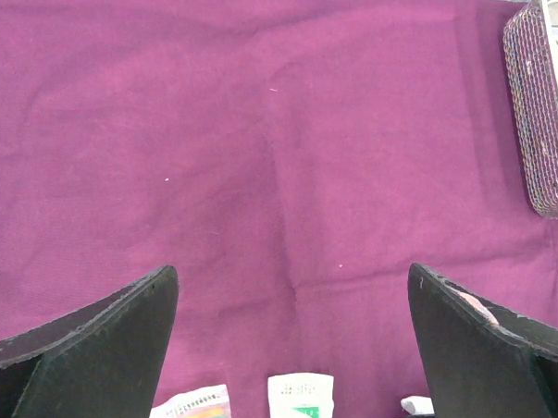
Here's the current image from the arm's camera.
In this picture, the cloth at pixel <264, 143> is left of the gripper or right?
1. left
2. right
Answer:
1
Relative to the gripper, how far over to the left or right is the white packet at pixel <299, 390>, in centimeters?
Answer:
Right by 0.5cm.
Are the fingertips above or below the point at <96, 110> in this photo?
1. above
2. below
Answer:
2
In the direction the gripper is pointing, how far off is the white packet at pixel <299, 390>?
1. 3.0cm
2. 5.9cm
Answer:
1
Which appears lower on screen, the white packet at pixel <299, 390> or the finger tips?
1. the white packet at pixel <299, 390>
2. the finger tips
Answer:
1
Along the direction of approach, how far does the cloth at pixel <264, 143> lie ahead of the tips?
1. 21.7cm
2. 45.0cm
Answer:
1
